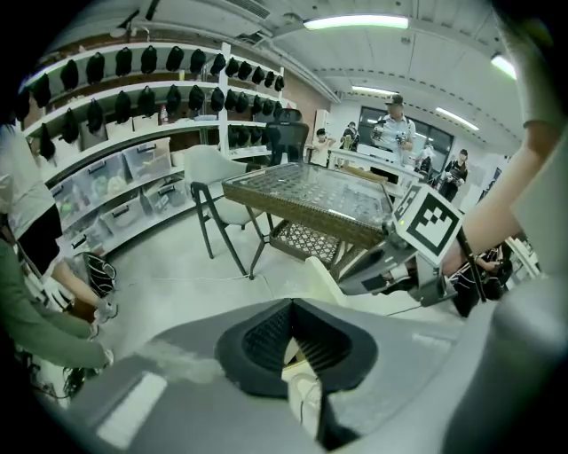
does the spot at (273,163) sit further than 200 cm away from the lens -> no
Camera-to-spot at (401,304) range (centimetres)? Reply in plain English. -> 67.0 cm from the camera.
how far between the spot at (371,241) and the spot at (224,111)
[centimetres] Reply in plain English. -> It's about 171.6 cm.
Which is the more faraway one, the spot at (371,241) or the spot at (224,111)? Reply in plain English. -> The spot at (224,111) is farther.
How far back from the lens is the spot at (352,115) (centimetres)? Reply in plain English. -> It's roughly 308.6 cm from the lens.
Calculate the distance from the spot at (234,293) to the spot at (401,304). [centimetres] Reply in plain English. -> About 111.4 cm.
i need the depth for the spot at (264,217)
[centimetres] Reply in plain English. -> The spot at (264,217) sits about 141.0 cm away.
What's the camera's distance to the spot at (234,293) (centimetres)? Reply in plain English. -> That's 74.8 cm.
